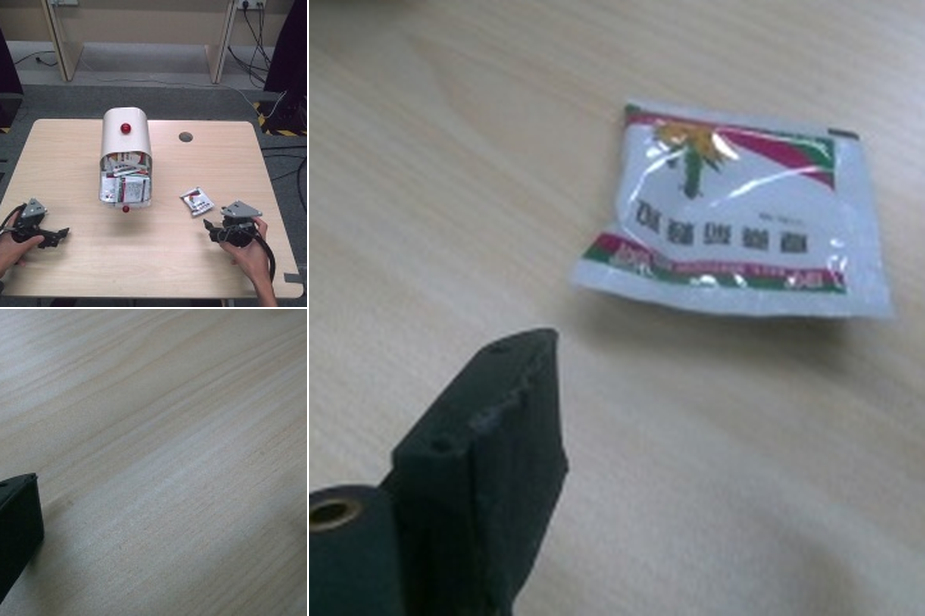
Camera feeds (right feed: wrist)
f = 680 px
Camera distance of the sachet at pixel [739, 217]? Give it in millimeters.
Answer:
That's 165 mm.
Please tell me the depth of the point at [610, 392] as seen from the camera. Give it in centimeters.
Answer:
It's 15.0 cm away.
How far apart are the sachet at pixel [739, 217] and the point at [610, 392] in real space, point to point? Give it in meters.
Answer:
Looks like 0.053 m.
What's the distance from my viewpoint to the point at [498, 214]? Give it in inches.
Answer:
The depth is 7.0 in.
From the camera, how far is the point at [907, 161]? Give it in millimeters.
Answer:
194 mm or so.
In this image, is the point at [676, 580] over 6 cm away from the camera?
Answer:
yes
